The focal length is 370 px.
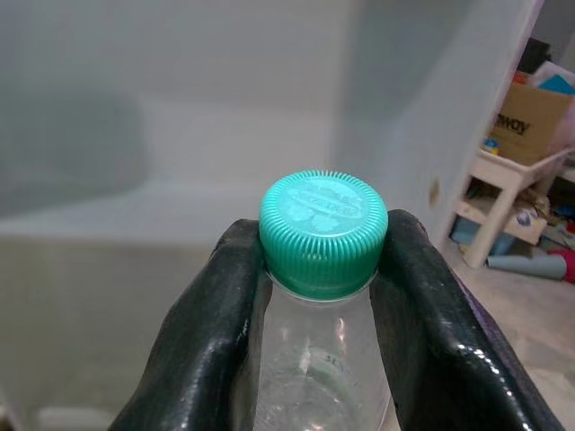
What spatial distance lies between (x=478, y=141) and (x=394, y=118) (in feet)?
0.222

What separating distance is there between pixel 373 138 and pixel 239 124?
3.96 inches

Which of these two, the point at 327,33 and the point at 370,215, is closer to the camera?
the point at 370,215

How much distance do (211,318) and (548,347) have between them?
4.260 feet

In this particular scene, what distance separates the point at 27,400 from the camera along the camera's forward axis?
34.6cm

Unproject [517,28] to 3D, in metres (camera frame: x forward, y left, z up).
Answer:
(0.178, -0.112, 0.089)

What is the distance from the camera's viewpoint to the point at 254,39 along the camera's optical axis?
238 millimetres

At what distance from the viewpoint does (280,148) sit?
28.3cm

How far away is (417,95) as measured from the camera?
244 millimetres

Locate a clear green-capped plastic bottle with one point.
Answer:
[322, 269]

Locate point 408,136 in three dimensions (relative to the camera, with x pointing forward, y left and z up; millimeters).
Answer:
(259, -86, 53)

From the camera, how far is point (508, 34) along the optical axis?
18.3cm

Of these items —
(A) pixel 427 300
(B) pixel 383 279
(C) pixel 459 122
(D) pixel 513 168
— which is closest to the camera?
(A) pixel 427 300

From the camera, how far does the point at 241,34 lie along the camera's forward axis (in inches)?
9.29

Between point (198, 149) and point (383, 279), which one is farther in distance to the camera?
point (198, 149)

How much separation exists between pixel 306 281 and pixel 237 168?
0.725ft

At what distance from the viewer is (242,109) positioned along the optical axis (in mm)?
268

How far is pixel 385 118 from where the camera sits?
0.863ft
